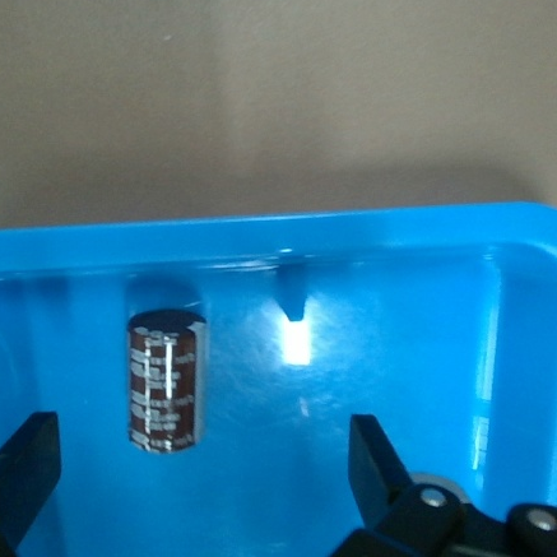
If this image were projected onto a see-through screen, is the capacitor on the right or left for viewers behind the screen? right
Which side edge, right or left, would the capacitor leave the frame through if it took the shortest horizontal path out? left
